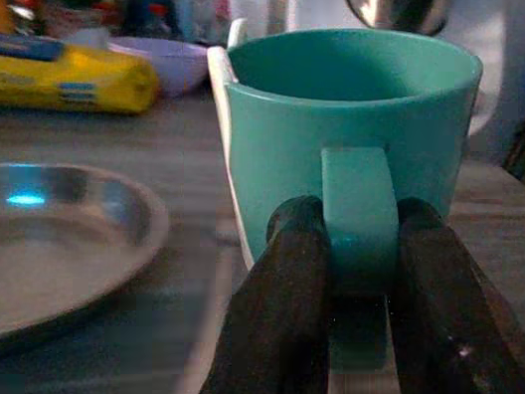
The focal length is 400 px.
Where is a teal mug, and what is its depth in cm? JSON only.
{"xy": [352, 118], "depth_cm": 8.7}
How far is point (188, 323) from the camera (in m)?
0.191
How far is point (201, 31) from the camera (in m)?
0.655
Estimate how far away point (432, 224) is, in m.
0.078
